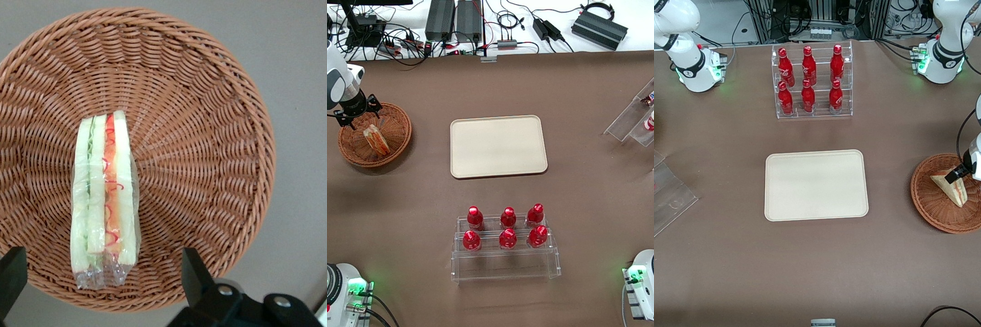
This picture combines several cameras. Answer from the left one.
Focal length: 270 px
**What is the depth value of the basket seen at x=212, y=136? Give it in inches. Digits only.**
11

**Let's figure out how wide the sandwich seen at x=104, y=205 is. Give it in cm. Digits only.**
5

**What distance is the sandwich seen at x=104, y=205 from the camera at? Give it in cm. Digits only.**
20

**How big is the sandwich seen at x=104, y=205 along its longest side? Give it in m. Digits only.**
0.15

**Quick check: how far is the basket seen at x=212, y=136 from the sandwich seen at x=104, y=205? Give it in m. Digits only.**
0.15

